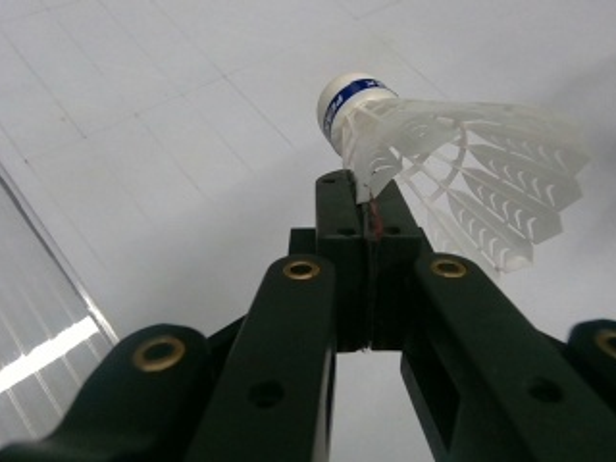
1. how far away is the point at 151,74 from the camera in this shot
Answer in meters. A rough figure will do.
Maybe 0.26 m.
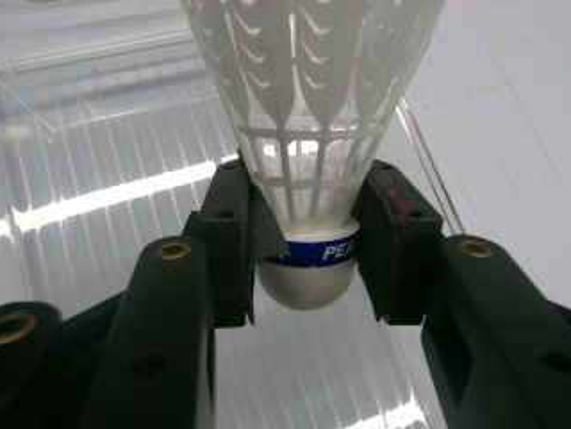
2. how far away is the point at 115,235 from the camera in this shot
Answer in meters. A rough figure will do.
Maybe 0.18 m.
